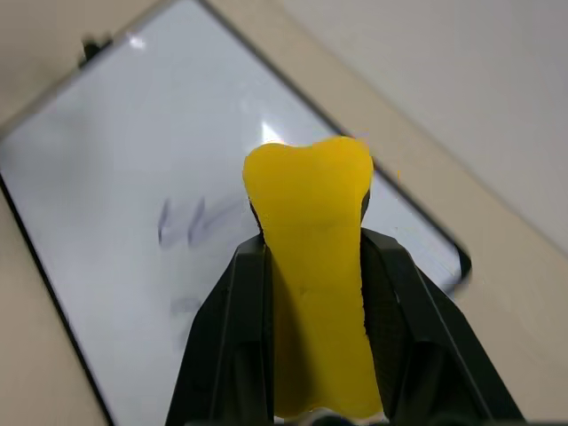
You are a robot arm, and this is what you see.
### The spot at <366, 161> vs the spot at <318, 64>: is the first one nearer the camera?
yes

